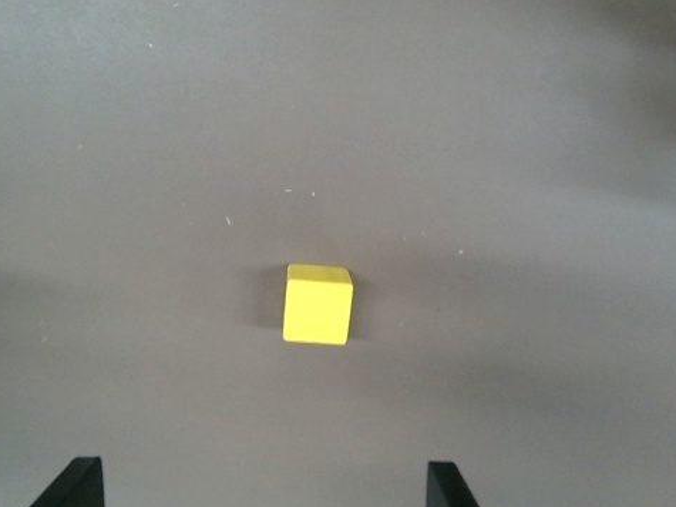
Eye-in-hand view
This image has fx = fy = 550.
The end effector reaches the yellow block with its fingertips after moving 2.4 cm right, 1.7 cm up and 25.4 cm forward.
